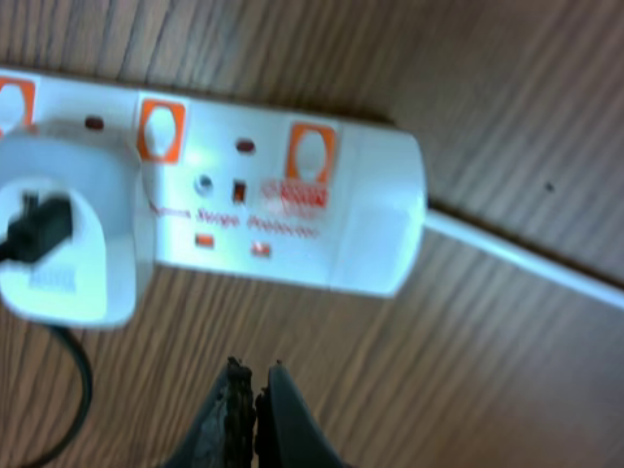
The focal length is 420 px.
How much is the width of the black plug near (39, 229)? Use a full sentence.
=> To grasp the black plug near (39, 229), the gripper must open about 1.1 cm.
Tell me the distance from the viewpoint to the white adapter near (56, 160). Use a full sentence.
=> In camera coordinates, the white adapter near (56, 160) has a depth of 12.6 cm.
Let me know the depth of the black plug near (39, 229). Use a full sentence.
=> The estimated depth of the black plug near (39, 229) from the camera is 11.4 cm.
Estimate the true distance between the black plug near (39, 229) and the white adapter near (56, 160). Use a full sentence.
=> The 3D distance between the black plug near (39, 229) and the white adapter near (56, 160) comes to 2.4 cm.
